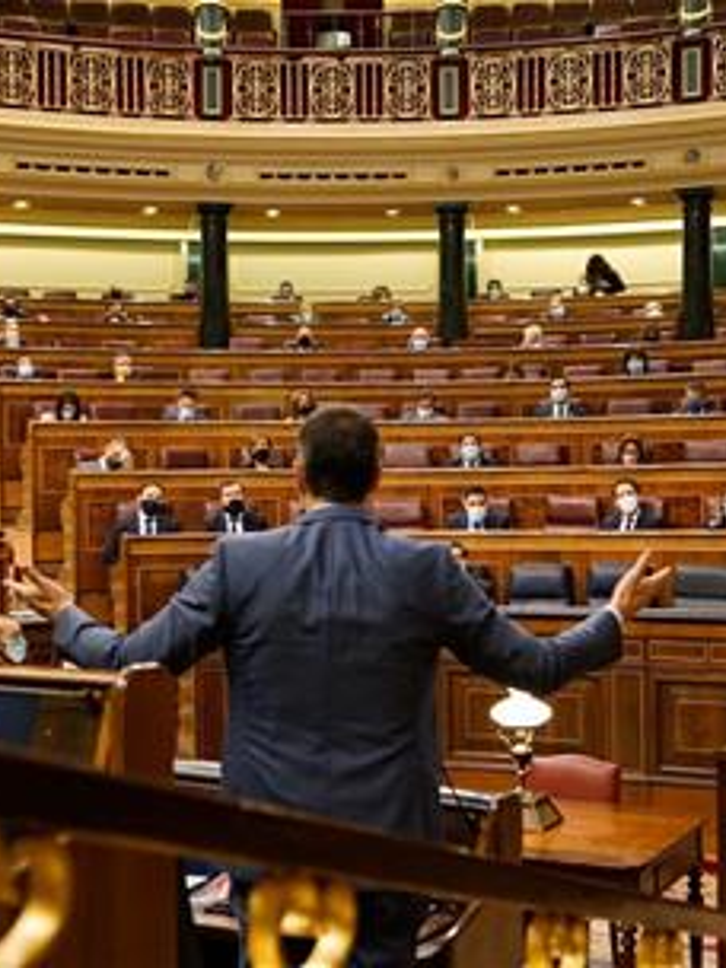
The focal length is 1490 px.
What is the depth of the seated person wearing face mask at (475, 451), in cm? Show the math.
Endpoints: (450, 455), (494, 455)
Physical size ~ 28.2 cm
Apparent size = 494 - 450 = 44 px
Distance = focal length * physical size / apparent size = 1490 * 28.2 / 44 = 955.0 cm
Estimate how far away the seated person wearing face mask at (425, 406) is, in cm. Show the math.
Endpoints: (399, 413), (446, 413)
Physical size ~ 34.8 cm
Apparent size = 446 - 399 = 47 px
Distance = focal length * physical size / apparent size = 1490 * 34.8 / 47 = 1103.2 cm
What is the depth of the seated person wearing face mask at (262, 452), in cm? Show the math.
Endpoints: (239, 459), (284, 459)
Physical size ~ 30.6 cm
Apparent size = 284 - 239 = 45 px
Distance = focal length * physical size / apparent size = 1490 * 30.6 / 45 = 1013.2 cm
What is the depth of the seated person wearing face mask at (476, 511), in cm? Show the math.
Endpoints: (448, 518), (512, 518)
Physical size ~ 37.9 cm
Apparent size = 512 - 448 = 64 px
Distance = focal length * physical size / apparent size = 1490 * 37.9 / 64 = 882.4 cm
